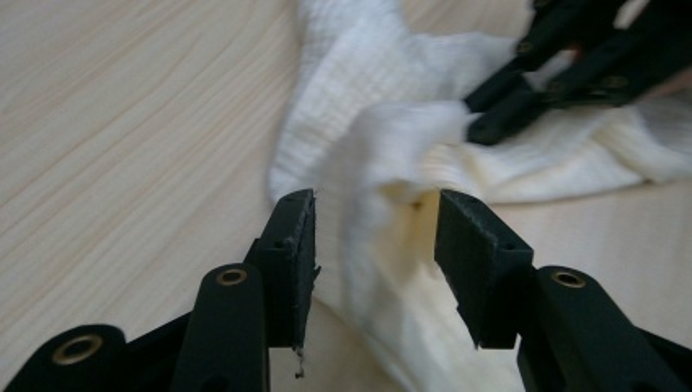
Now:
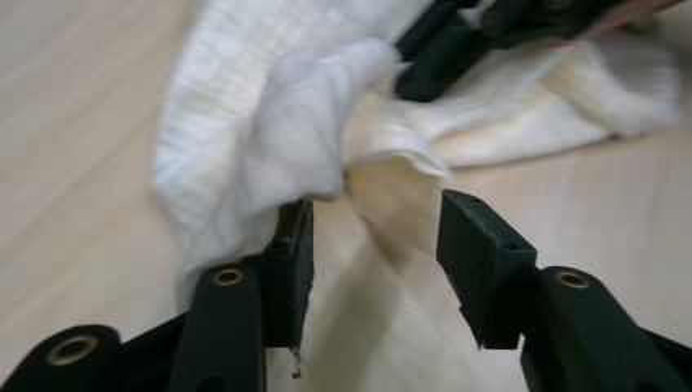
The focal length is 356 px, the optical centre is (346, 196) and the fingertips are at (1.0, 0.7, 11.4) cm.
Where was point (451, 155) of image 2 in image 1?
[510, 193]
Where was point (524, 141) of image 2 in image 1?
[572, 183]
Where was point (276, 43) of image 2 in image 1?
[372, 88]
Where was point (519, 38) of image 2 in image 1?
[577, 103]
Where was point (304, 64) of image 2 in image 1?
[389, 111]
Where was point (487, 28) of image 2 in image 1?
[550, 94]
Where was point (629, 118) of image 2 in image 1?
[660, 167]
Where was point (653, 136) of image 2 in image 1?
[680, 183]
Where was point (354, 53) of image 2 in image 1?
[430, 107]
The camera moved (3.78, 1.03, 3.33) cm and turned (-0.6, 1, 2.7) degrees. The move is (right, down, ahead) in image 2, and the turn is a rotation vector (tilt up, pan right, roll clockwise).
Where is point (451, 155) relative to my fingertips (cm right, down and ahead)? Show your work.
Match in image 1: (510, 193)
Lens distortion: small
Without the rotation = (510, 193) rotated by (0.6, -1, -2.7) degrees = (502, 182)
Parallax in x = 502 - 451 = 51 px
Pixels from centre = 502 - 346 = 156 px
Depth = (focal length · move right - pixels from centre · move ahead) / parallax = (356 · 3.78 - 156 · 3.33) / 51 = (1345.68 - 519.48) / 51 = 826.2 / 51 = 16.2 cm
Right of the camera = (x - centre x) · depth / focal length = (451 - 346) · 16.2 / 356 = 4.8 cm
Down from the camera = (y - centre y) · depth / focal length = (155 - 196) · 16.2 / 356 = -1.9 cm
Offset = (right, down, depth) - fingertips = (4.8, -1.9, 16.2) - (1.0, 0.7, 11.4) = (3.8, -2.6, 4.8) cm
Between the fingers? no
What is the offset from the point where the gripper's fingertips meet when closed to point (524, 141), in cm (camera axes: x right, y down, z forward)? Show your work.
Match in image 1: (572, 183)
Lens distortion: small
Without the rotation = (572, 183) rotated by (0.6, -1, -2.7) degrees = (563, 169)
Parallax in x = 563 - 524 = 39 px
Pixels from centre = 563 - 346 = 217 px
Depth = (focal length · move right - pixels from centre · move ahead) / parallax = (356 · 3.78 - 217 · 3.33) / 39 = (1345.68 - 722.61) / 39 = 623.07 / 39 = 16.0 cm
Right of the camera = (x - centre x) · depth / focal length = (524 - 346) · 16.0 / 356 = 8.0 cm
Down from the camera = (y - centre y) · depth / focal length = (141 - 196) · 16.0 / 356 = -2.5 cm
Offset = (right, down, depth) - fingertips = (8.0, -2.5, 16.0) - (1.0, 0.7, 11.4) = (7.0, -3.2, 4.6) cm
Between the fingers? no
